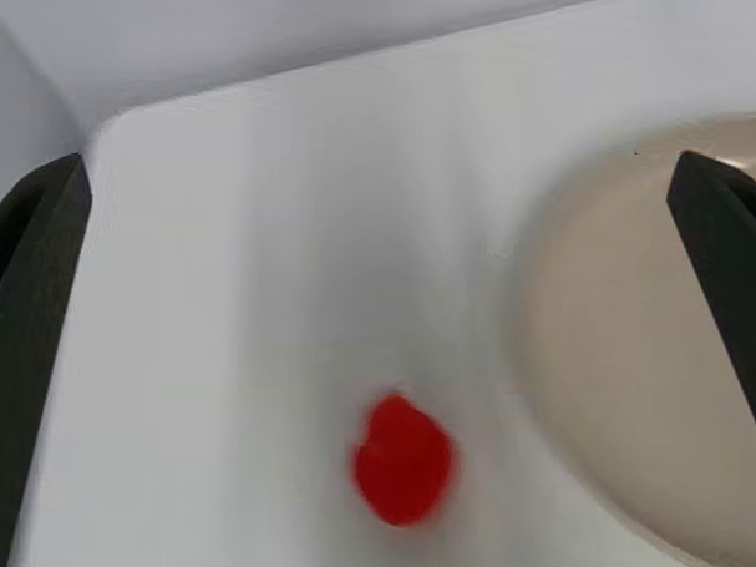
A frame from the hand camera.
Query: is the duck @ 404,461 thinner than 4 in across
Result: yes
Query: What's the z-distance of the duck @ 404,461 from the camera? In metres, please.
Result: The camera is 0.337 m from the duck @ 404,461.
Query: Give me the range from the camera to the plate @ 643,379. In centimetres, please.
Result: That's 34.9 cm.
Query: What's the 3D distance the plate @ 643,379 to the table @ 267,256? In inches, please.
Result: It's about 8.0 in.
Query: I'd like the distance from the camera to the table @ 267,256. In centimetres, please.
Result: About 44.9 cm.
